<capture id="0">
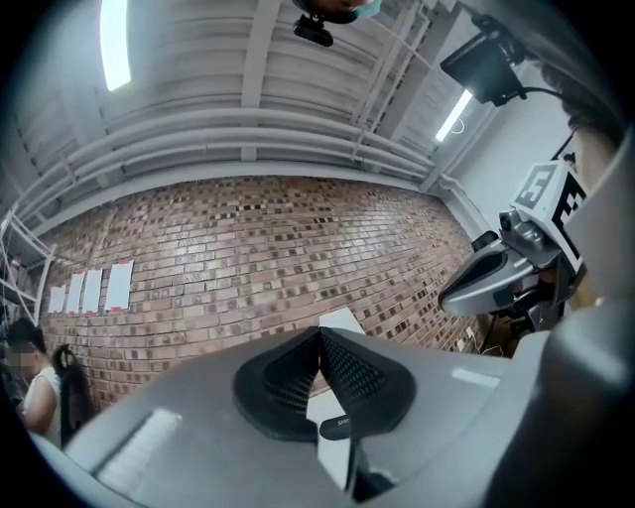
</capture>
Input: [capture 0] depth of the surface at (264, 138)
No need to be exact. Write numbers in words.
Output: forty-three inches
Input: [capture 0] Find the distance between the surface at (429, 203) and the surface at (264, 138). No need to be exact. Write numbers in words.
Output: ninety-eight inches
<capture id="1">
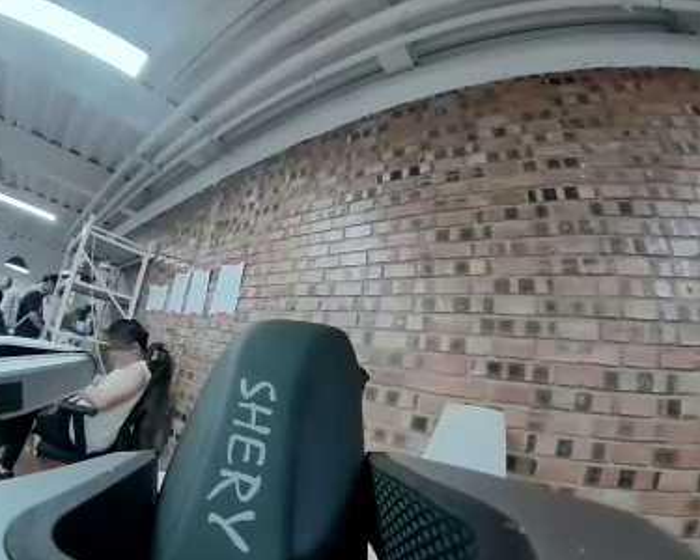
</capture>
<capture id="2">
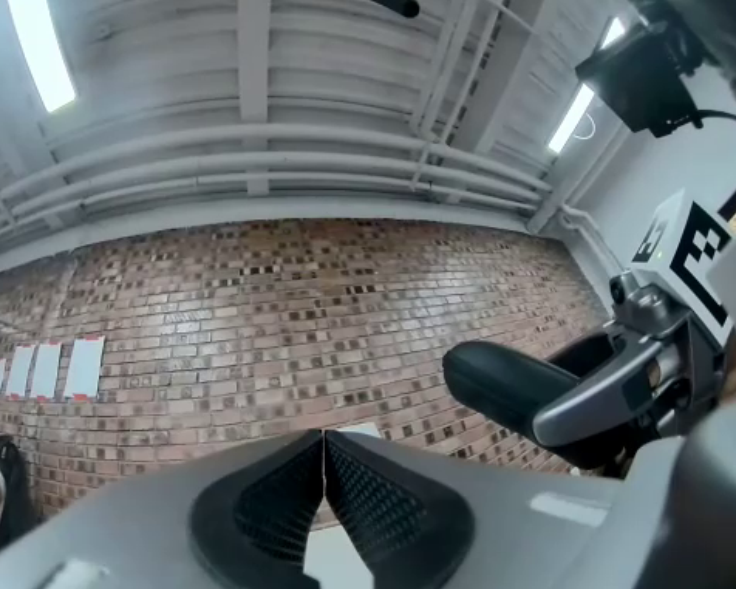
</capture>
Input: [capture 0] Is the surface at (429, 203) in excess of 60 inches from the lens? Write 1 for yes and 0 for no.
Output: 1
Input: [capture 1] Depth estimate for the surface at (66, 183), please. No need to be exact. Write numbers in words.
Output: eighty-eight inches
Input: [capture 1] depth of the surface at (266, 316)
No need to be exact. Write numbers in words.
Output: forty-eight inches
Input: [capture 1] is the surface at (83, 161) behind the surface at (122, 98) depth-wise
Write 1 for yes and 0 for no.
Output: 1
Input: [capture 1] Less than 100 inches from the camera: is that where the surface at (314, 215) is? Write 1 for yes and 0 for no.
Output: 1
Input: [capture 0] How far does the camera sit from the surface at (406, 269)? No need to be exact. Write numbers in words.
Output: forty-three inches
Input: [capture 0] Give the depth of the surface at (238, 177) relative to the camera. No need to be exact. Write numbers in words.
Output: forty-five inches
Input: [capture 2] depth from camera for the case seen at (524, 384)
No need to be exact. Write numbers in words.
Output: five inches
